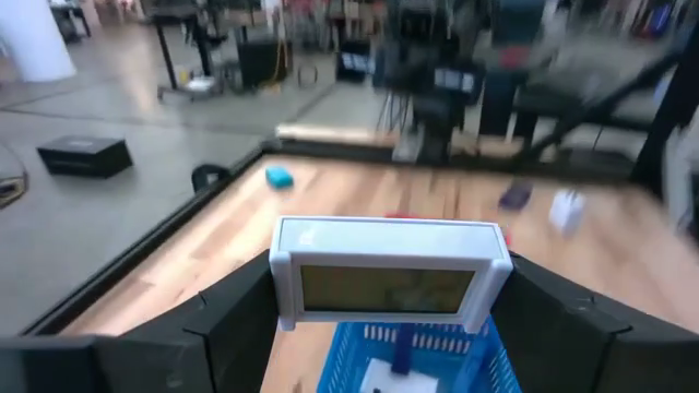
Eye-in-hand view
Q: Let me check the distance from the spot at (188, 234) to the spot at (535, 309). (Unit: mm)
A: Approximately 535 mm
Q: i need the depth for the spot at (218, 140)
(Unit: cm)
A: Approximately 297.9 cm
